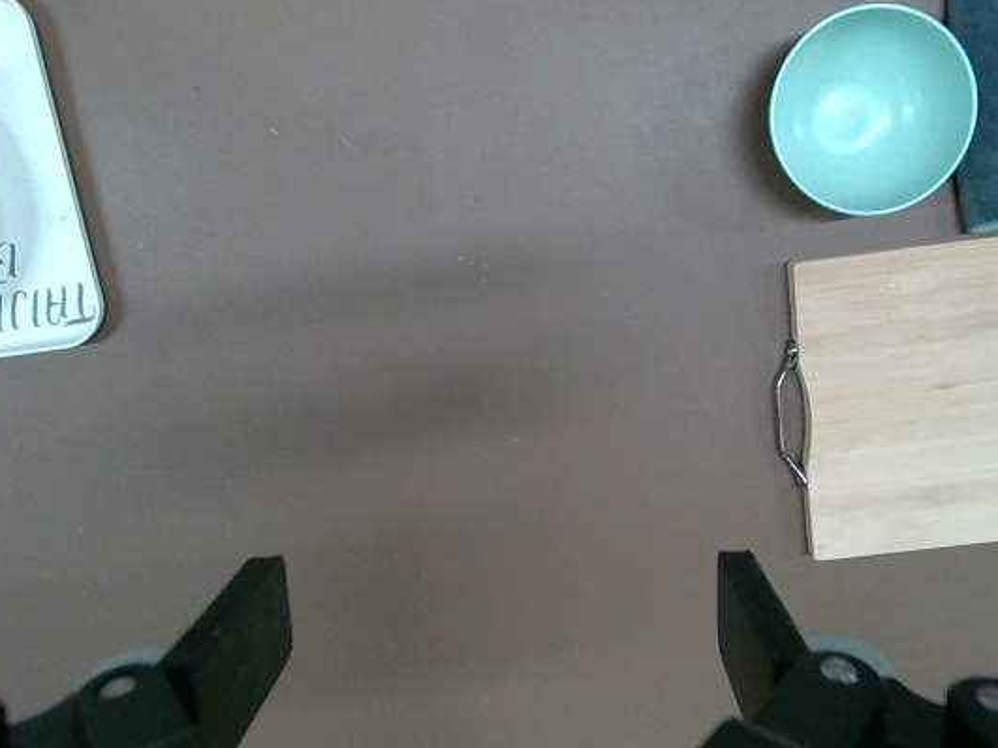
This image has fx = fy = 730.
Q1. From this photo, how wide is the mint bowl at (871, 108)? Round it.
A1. 13 centimetres

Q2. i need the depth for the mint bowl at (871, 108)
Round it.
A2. 51 centimetres

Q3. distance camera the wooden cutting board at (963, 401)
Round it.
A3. 54 centimetres

